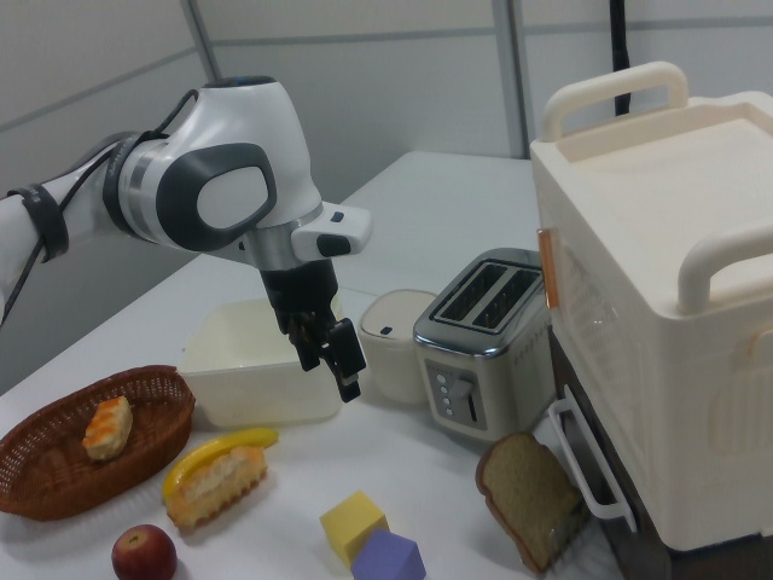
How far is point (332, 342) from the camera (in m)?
0.736
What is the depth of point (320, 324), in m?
0.754
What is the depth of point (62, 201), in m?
0.648
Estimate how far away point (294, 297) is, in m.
0.739
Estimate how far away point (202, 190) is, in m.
0.607
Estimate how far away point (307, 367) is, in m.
0.863
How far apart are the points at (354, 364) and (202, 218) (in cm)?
23.2
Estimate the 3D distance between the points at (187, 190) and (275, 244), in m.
0.122
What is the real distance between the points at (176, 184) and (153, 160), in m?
0.039
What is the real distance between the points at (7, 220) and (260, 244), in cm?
21.7
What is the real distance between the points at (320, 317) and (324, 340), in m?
0.031
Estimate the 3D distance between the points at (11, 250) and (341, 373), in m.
0.324
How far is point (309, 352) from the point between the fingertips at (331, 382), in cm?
4.9
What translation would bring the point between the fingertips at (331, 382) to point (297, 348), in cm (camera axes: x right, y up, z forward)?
-4.0, 3.7, 1.4
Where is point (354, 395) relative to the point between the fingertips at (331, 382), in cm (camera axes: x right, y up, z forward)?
2.8, -0.8, -4.9
